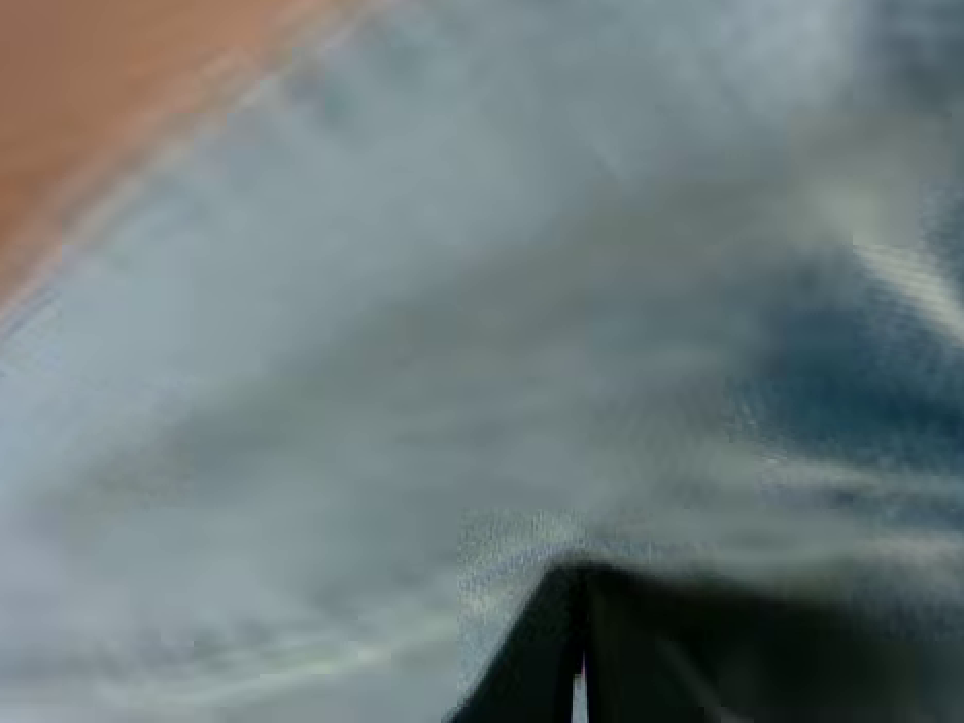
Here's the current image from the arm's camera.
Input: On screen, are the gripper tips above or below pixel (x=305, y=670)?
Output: Above
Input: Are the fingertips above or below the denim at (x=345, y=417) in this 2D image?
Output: Below
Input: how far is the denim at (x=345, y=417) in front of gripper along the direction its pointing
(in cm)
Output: About 4 centimetres
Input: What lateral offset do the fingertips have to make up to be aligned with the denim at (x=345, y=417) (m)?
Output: 0.05 metres left
